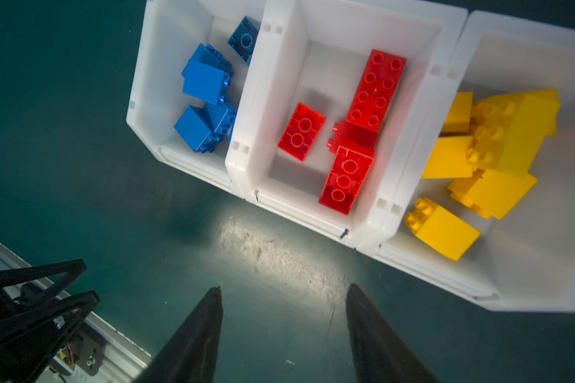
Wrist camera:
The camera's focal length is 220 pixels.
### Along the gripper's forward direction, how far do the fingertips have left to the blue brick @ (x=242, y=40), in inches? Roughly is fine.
8

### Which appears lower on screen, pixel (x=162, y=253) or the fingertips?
The fingertips.

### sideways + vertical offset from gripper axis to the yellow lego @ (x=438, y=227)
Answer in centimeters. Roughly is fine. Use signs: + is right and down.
[14, 3]

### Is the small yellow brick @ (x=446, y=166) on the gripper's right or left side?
right

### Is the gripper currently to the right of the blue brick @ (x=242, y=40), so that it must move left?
Yes.

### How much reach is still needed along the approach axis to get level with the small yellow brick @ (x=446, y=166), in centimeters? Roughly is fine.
10

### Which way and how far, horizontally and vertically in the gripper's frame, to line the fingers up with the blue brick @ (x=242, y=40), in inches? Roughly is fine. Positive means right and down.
[-1, -4]

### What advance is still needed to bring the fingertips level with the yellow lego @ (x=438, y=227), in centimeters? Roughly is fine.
9

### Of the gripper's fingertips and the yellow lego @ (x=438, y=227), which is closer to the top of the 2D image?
The yellow lego @ (x=438, y=227).

